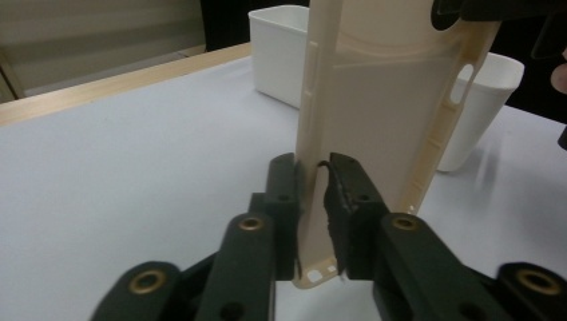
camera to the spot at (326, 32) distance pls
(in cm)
7.5 centimeters

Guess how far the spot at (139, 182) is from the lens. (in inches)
9.5 inches

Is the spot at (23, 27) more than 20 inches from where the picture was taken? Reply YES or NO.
YES

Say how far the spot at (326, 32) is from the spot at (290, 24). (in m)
0.348 meters

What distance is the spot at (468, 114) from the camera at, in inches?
9.4 inches

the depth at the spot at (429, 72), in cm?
12.1 centimeters

